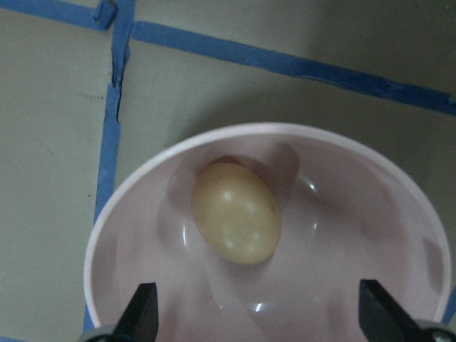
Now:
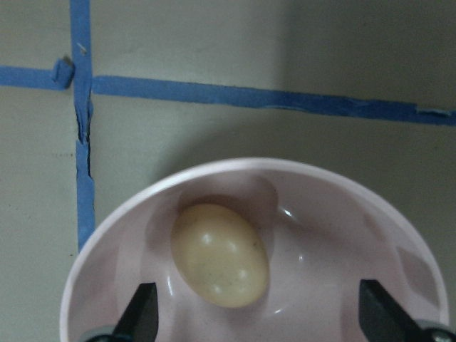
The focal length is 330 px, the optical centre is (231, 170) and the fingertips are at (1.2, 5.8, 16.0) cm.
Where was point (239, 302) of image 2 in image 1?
[249, 259]
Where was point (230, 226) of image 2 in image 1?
[250, 188]
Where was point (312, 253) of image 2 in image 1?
[321, 224]
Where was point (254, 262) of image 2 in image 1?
[269, 224]
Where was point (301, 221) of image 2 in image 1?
[318, 192]
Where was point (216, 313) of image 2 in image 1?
[224, 266]
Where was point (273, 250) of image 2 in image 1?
[286, 216]
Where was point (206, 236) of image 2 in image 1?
[227, 194]
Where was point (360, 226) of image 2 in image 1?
[376, 204]
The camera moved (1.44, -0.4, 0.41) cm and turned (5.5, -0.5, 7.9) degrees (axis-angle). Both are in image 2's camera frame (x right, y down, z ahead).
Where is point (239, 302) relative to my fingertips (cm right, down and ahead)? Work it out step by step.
Same point in image 1: (249, 259)
Lens distortion: small
With the camera's turn undone = (249, 259) rotated by (-5.5, 0.5, -7.9) degrees = (267, 290)
Shift in x = 267 - 239 = 28 px
Pixels from centre = 267 - 231 = 36 px
Depth = (focal length * move right - pixels from centre * move ahead) / shift = (330 * 1.44 - 36 * 0.41) / 28 = (475.2 - 14.76) / 28 = 460.44 / 28 = 16.4 cm
Right of the camera = (x - centre x) * depth / focal length = (239 - 231) * 16.4 / 330 = 0.4 cm
Down from the camera = (y - centre y) * depth / focal length = (302 - 170) * 16.4 / 330 = 6.6 cm
Offset = (right, down, depth) - fingertips = (0.4, 6.6, 16.4) - (1.2, 5.8, 16.0) = (-0.8, 0.8, 0.4) cm
Would the fingertips close on that exact spot? yes
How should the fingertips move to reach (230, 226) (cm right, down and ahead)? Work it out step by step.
Same point in image 1: (250, 188)
Lens distortion: small
With the camera's turn undone = (250, 188) rotated by (-5.5, 0.5, -7.9) degrees = (258, 217)
Shift in x = 258 - 230 = 28 px
Pixels from centre = 258 - 231 = 27 px
Depth = (focal length * move right - pixels from centre * move ahead) / shift = (330 * 1.44 - 27 * 0.41) / 28 = (475.2 - 11.07) / 28 = 464.13 / 28 = 16.6 cm
Right of the camera = (x - centre x) * depth / focal length = (230 - 231) * 16.6 / 330 = -0.1 cm
Down from the camera = (y - centre y) * depth / focal length = (226 - 170) * 16.6 / 330 = 2.8 cm
Offset = (right, down, depth) - fingertips = (-0.1, 2.8, 16.6) - (1.2, 5.8, 16.0) = (-1.3, -3.0, 0.6) cm
Would the fingertips close on that exact spot? no
